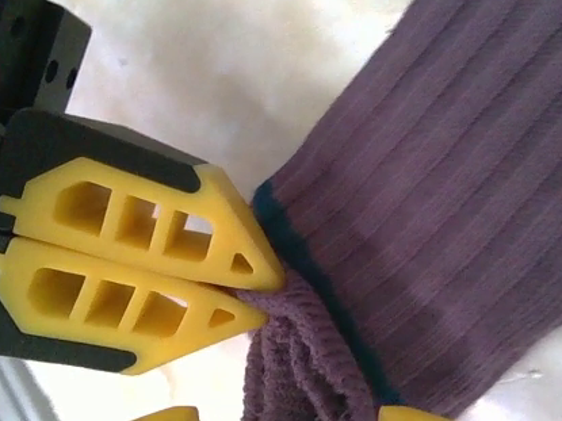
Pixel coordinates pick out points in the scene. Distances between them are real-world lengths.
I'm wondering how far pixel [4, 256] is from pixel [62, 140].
1.1 inches.
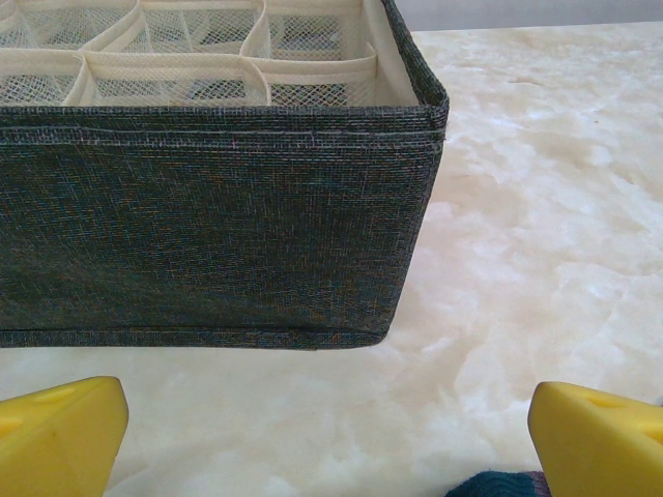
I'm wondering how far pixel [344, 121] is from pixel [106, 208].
2.9 inches.
